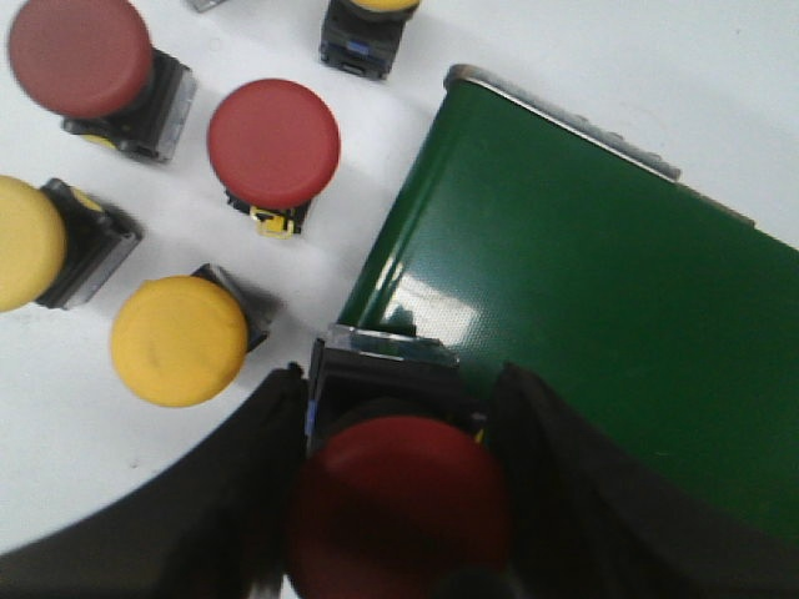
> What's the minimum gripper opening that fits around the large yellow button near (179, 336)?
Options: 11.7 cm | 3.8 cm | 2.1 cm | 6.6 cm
3.8 cm
